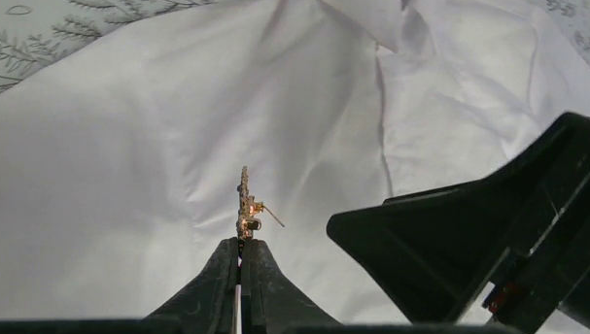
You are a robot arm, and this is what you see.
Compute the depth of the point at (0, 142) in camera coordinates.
7.7in

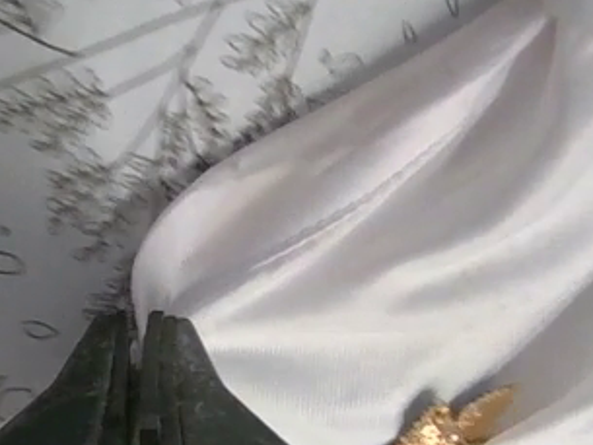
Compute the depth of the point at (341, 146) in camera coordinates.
6.2in

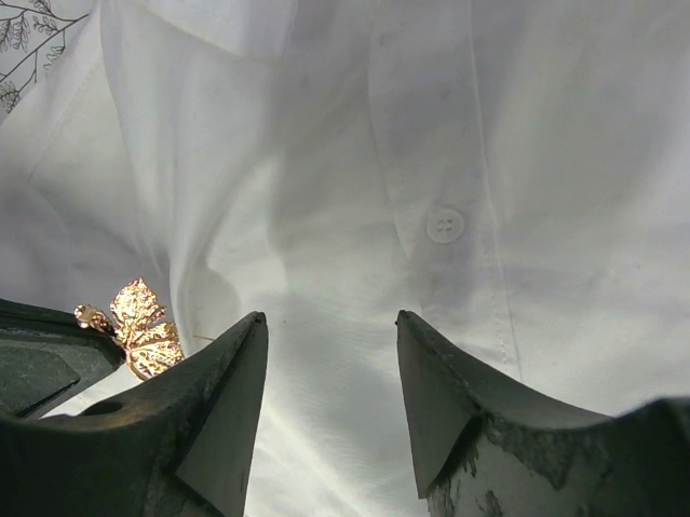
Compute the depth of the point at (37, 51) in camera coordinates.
7.4in

